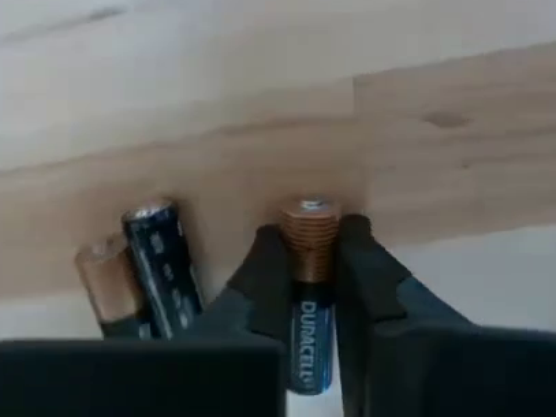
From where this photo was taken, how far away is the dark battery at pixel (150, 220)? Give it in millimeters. 94 millimeters.
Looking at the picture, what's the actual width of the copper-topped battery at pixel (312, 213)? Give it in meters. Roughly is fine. 0.01 meters.
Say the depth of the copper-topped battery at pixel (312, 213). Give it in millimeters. 91 millimeters.
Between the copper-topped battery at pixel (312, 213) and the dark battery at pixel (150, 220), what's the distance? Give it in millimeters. 34 millimeters.
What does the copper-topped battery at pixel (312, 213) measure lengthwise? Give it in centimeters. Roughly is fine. 2 centimeters.
